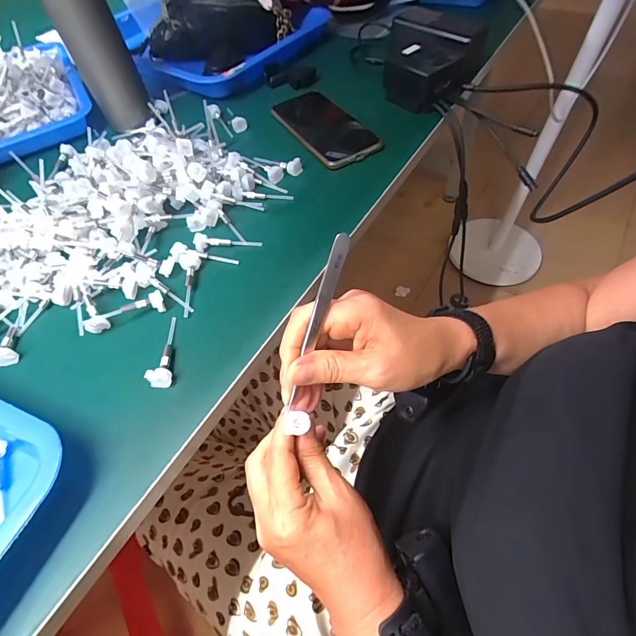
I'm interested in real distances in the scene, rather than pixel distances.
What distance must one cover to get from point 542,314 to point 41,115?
0.676 meters

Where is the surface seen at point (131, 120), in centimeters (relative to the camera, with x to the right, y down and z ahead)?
(-25.6, -27.0, 50.7)

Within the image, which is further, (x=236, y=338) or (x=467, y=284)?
(x=467, y=284)

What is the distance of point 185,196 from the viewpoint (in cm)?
39.5

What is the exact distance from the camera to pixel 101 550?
233mm

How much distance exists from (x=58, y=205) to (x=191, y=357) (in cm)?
24.1

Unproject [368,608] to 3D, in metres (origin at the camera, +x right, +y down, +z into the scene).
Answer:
(0.030, 0.172, 0.219)

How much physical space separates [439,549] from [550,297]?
0.241m

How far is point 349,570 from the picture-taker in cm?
22.3

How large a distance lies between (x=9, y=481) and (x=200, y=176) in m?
0.313

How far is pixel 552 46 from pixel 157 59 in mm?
1138

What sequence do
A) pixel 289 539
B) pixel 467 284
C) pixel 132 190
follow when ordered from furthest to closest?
pixel 467 284
pixel 132 190
pixel 289 539

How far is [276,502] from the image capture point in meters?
0.229

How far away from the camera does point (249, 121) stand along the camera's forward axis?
0.498 metres

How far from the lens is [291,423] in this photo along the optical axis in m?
0.263

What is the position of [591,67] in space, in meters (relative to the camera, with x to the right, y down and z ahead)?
(0.630, -0.576, 0.851)

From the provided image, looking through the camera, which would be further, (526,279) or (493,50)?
(526,279)

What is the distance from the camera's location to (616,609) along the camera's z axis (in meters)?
0.170

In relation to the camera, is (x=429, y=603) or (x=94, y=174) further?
(x=94, y=174)

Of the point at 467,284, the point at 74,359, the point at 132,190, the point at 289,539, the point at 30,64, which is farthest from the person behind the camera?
the point at 467,284

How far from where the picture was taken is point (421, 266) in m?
1.208

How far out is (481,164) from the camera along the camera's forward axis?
130.6 cm

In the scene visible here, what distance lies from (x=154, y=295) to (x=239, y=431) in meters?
0.441
